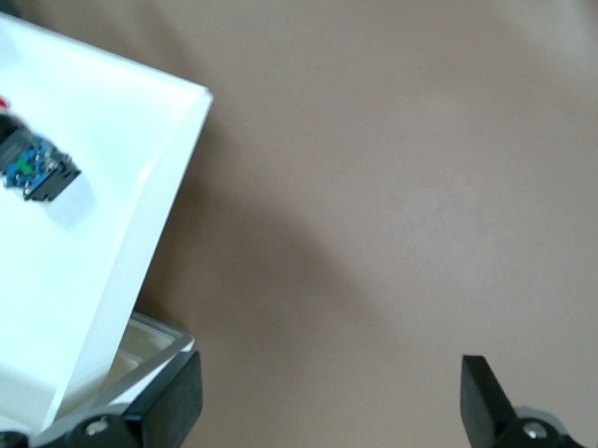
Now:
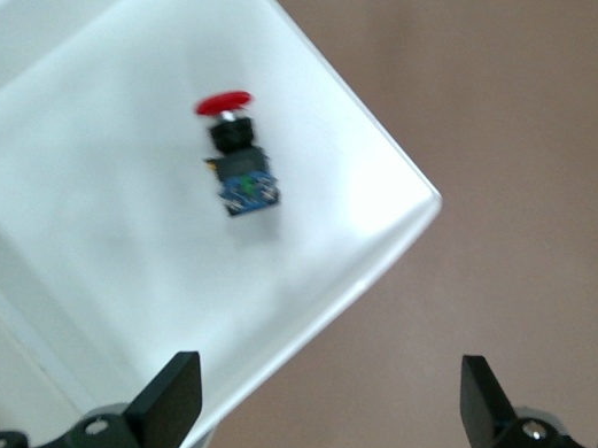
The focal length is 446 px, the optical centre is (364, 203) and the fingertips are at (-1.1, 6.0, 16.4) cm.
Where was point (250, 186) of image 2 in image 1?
[29, 166]
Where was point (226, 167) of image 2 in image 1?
out of view
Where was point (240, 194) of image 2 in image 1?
[25, 177]
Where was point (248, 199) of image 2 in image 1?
[33, 177]
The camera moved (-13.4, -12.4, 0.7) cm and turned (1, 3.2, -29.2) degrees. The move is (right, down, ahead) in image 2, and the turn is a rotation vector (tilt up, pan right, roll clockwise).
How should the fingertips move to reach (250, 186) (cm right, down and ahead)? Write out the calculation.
In image 1: (29, 166)
Lens distortion: small
With the camera's turn undone = (29, 166) rotated by (-1, -3.2, 29.2) degrees = (53, 1)
Parallax in x = 53 - 250 = -197 px
Pixels from centre = 53 - 364 = -311 px
Depth = (focal length * move right - pixels from centre * move ahead) / parallax = (446 * (-13.4) - (-311) * 0.7) / (-197) = (-5976.4 - (-217.7)) / (-197) = -5758.7 / (-197) = 29.2 cm
Right of the camera = (x - centre x) * depth / focal length = (250 - 364) * 29.2 / 446 = -7.5 cm
Down from the camera = (y - centre y) * depth / focal length = (186 - 203) * 29.2 / 446 = -1.1 cm
Offset = (right, down, depth) - fingertips = (-7.5, -1.1, 29.2) - (-1.1, 6.0, 16.4) = (-6.4, -7.1, 12.8) cm
Between the fingers? no
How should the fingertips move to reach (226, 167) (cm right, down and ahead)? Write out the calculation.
In image 1: out of view, so can't triangulate
Estimated depth ~ 28.4 cm
Right of the camera = (x - centre x) * depth / focal length = (226 - 364) * 28.4 / 446 = -8.8 cm
Down from the camera = (y - centre y) * depth / focal length = (167 - 203) * 28.4 / 446 = -2.3 cm
Offset = (right, down, depth) - fingertips = (-8.8, -2.3, 28.4) - (-1.1, 6.0, 16.4) = (-7.7, -8.3, 12.0) cm
Between the fingers? no
